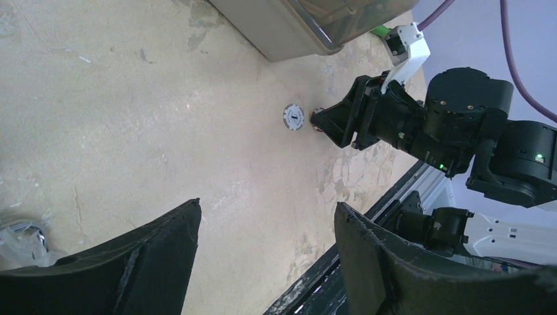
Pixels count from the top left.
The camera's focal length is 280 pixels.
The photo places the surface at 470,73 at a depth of 0.263 m.
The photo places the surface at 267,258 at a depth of 0.406 m.
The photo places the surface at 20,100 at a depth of 0.238 m.
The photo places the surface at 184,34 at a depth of 0.325 m.
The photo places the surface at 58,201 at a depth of 0.255 m.
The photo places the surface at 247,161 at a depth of 0.382 m.
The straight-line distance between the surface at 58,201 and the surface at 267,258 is 0.258 m.
